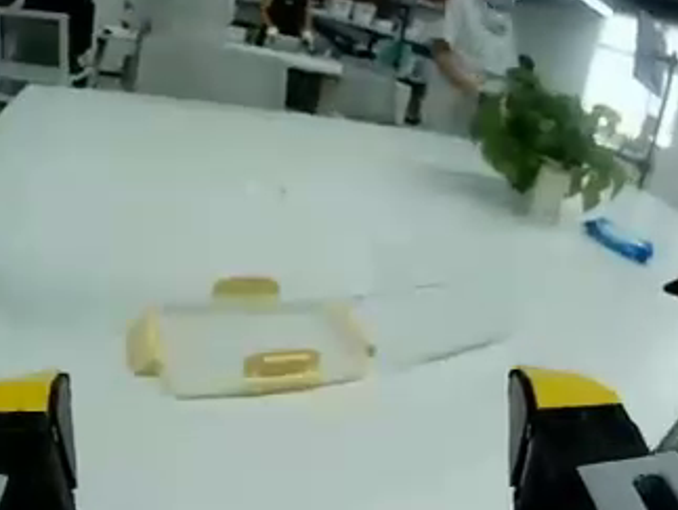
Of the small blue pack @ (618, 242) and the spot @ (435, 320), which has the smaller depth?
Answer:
the spot @ (435, 320)
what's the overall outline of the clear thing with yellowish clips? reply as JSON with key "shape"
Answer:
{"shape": "rectangular"}
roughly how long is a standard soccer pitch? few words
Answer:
about 105 metres
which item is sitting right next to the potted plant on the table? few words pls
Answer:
the small blue item
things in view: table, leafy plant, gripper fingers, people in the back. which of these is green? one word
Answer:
plant
